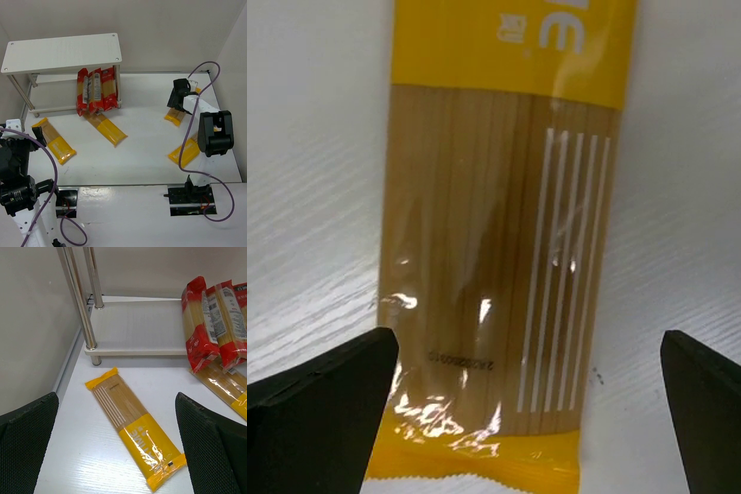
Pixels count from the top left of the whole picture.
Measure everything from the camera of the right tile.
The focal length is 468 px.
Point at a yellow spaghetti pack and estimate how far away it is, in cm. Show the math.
Position in the image: (500, 238)
Opposite edges: (383, 225), (602, 250)
Apparent span = √((602 − 383)² + (250 − 225)²) = 220 px
Real span ≈ 8.5 cm
Distance = focal length × real span / apparent span = 468 × 8.5 / 220 = 18.1 cm
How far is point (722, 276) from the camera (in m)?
0.203
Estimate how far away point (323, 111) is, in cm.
17.8
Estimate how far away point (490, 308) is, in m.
0.176
